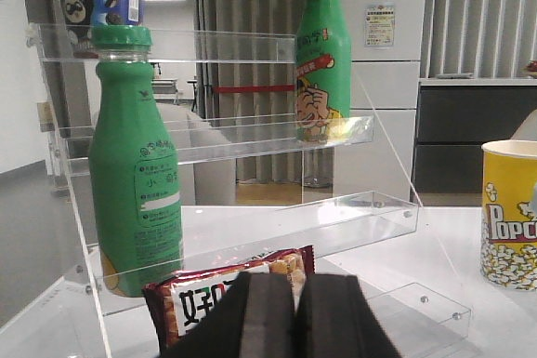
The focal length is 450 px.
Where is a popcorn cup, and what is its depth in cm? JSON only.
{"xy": [520, 214], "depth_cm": 55.7}
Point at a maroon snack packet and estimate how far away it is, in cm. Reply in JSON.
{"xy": [203, 292], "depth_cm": 33.8}
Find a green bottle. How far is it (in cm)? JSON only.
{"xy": [137, 167], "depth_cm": 33.8}
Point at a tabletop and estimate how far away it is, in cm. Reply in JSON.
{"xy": [483, 353], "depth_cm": 46.3}
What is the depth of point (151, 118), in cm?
34.8
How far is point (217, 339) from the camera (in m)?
0.08
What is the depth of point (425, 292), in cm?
58.8
